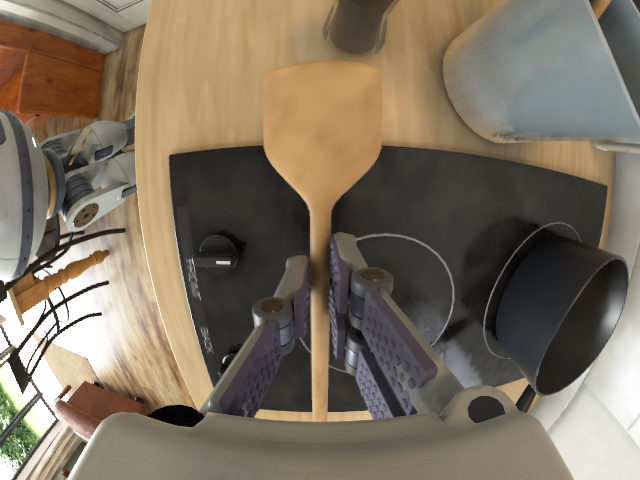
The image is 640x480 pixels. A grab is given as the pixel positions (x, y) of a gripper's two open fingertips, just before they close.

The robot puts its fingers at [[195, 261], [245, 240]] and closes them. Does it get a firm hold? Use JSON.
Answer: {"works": true}

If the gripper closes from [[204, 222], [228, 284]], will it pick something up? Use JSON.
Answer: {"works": true}

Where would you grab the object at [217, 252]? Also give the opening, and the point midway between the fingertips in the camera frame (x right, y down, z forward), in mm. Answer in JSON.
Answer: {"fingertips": [[190, 259], [253, 246]], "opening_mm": 60, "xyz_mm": [-81, 11, 200]}

